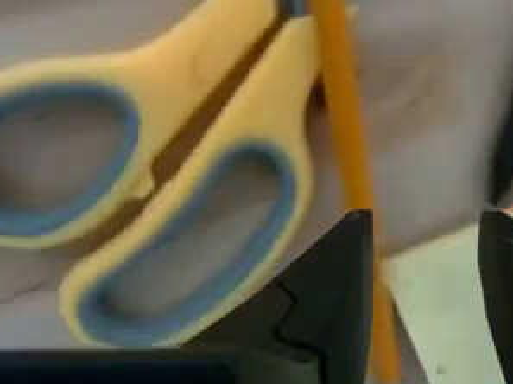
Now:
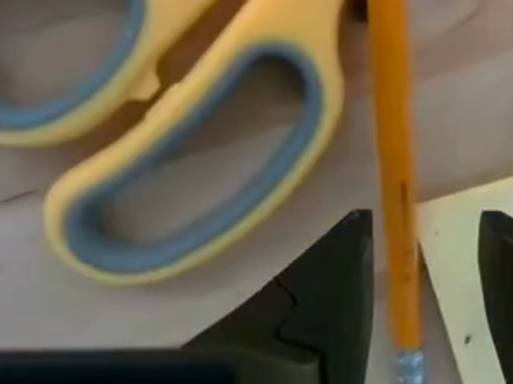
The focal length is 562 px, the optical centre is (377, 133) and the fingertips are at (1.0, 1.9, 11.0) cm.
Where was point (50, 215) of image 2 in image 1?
[66, 300]
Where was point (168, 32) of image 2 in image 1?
[159, 139]
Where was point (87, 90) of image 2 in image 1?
[93, 195]
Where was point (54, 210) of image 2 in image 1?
[69, 295]
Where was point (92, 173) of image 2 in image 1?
[101, 262]
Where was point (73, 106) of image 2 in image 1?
[82, 209]
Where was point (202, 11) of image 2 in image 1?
[187, 120]
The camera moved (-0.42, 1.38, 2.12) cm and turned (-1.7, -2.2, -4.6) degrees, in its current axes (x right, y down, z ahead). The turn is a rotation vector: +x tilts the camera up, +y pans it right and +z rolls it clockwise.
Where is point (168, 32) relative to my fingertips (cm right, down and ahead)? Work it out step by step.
In image 1: (159, 139)
Lens distortion: small
Corrected for the turn = (159, 139) rotated by (1.7, 2.2, 4.6) degrees = (184, 106)
Parallax in y = 106 - 32 = 74 px
Pixels from centre = 106 - 133 = -27 px
Depth = (focal length × move down - pixels from centre × move ahead) / parallax = (562 × 1.38 - (-27) × 2.12) / 74 = (775.56 - (-57.24)) / 74 = 832.8 / 74 = 11.3 cm
Right of the camera = (x - centre x) × depth / focal length = (168 - 377) × 11.3 / 562 = -4.2 cm
Down from the camera = (y - centre y) × depth / focal length = (32 - 133) × 11.3 / 562 = -2.0 cm
From the fingertips = (right, down, depth) - fingertips = (-4.2, -2.0, 11.3) - (1.0, 1.9, 11.0) = (-5.2, -3.9, 0.3) cm
Between the fingers? no
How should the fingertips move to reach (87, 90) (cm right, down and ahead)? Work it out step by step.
In image 1: (93, 195)
Lens distortion: small
Corrected for the turn = (93, 195) rotated by (1.7, 2.2, 4.6) degrees = (117, 156)
Parallax in y = 156 - 90 = 66 px
Pixels from centre = 156 - 133 = 23 px
Depth = (focal length × move down - pixels from centre × move ahead) / parallax = (562 × 1.38 - 23 × 2.12) / 66 = (775.56 - 48.76) / 66 = 726.8 / 66 = 11.0 cm
Right of the camera = (x - centre x) × depth / focal length = (87 - 377) × 11.0 / 562 = -5.7 cm
Down from the camera = (y - centre y) × depth / focal length = (90 - 133) × 11.0 / 562 = -0.8 cm
From the fingertips = (right, down, depth) - fingertips = (-5.7, -0.8, 11.0) - (1.0, 1.9, 11.0) = (-6.7, -2.7, 0.0) cm
Between the fingers? no
